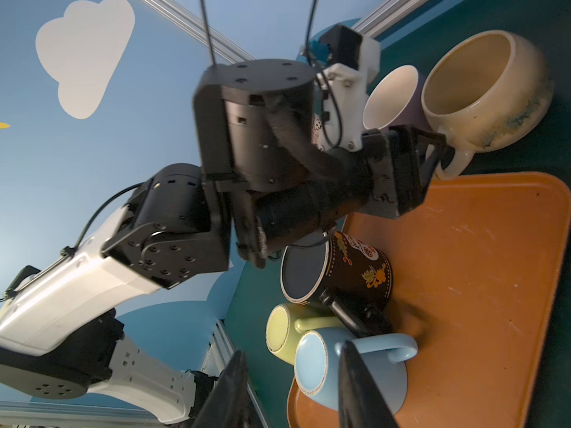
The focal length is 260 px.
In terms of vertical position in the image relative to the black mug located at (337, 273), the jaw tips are further down.
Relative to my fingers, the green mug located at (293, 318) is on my right.
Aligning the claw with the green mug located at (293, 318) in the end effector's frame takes 1.9cm to the right and 17.1cm down.
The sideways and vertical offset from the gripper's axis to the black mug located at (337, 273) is 6.8cm to the right and 10.2cm down.
